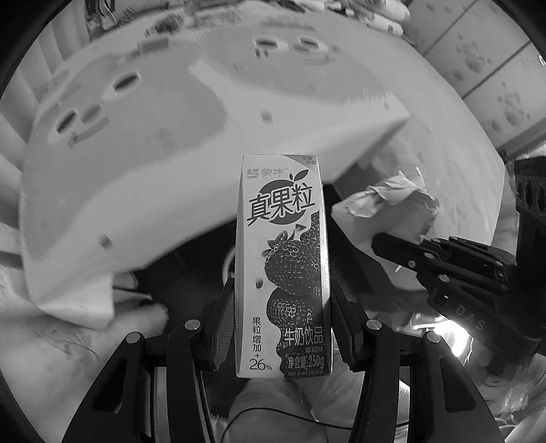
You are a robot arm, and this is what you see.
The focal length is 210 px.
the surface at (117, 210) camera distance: 14.8cm
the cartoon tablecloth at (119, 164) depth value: 15.6cm
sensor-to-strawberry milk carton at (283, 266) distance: 10.1cm
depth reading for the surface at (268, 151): 20.0cm
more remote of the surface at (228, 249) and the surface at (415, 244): The surface at (228, 249)
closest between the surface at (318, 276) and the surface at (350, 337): The surface at (350, 337)
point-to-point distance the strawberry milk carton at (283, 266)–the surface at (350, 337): 4.7cm
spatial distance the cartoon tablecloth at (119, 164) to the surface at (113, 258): 10.4cm
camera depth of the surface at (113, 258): 17.9cm
